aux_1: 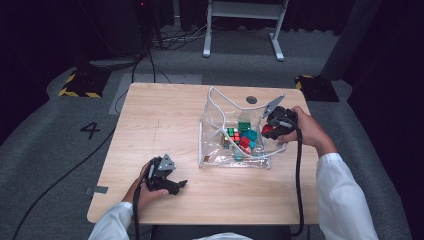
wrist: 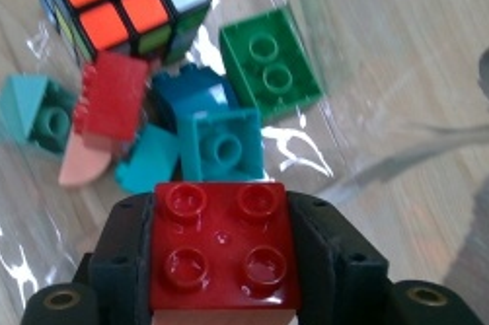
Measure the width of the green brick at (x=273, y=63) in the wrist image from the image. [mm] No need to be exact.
approx. 36 mm
